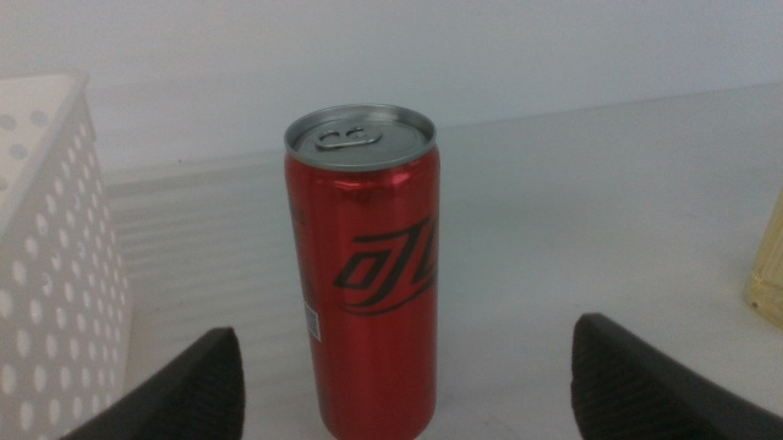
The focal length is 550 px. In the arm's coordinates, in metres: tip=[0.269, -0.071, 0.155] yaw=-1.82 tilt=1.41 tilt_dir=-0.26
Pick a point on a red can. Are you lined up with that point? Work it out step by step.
Red can: pixel (365, 269)
Spot straight below the gripper: below the picture
Error right in the picture ≈ -0.013 m
Error up in the picture ≈ 0.068 m
Picture right, in the arm's axes = (cos(yaw), sin(yaw)) = (cos(-1.82), sin(-1.82)) = (-0.247, -0.969)
Picture up, in the arm's axes = (-sin(yaw), cos(yaw)) = (0.969, -0.247)
Move = error right × picture right + error up × picture up = -0.013 × (-0.247, -0.969) + 0.068 × (0.969, -0.247) = (0.069, -0.004) m
Target = tip + move = (0.269, -0.071) + (0.069, -0.004) = (0.338, -0.075) m
Distance to move = √(0.069² + (-0.004)²) = 0.069 m
Lined up (within 0.02 m)? 0.069 ≥ 0.02, so no
